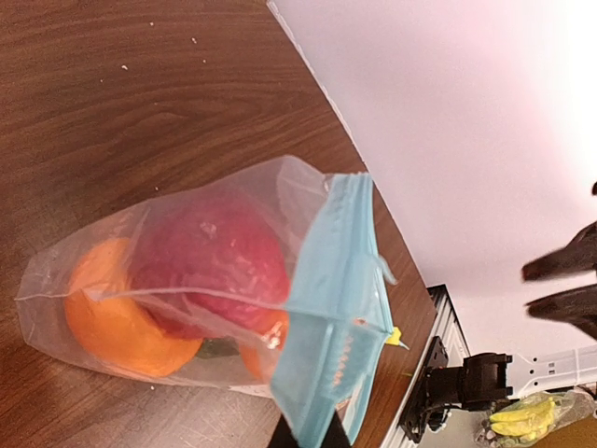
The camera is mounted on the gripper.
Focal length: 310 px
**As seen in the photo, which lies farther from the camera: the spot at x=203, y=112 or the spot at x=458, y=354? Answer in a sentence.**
That would be the spot at x=458, y=354.

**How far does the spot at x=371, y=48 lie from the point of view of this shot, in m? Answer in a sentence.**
Its depth is about 0.470 m.

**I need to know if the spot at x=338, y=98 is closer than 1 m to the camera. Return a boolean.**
True

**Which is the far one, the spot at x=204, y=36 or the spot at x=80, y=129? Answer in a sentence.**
I think the spot at x=204, y=36.

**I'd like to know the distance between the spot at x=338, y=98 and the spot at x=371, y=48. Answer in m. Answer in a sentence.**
I'd say 0.114 m.

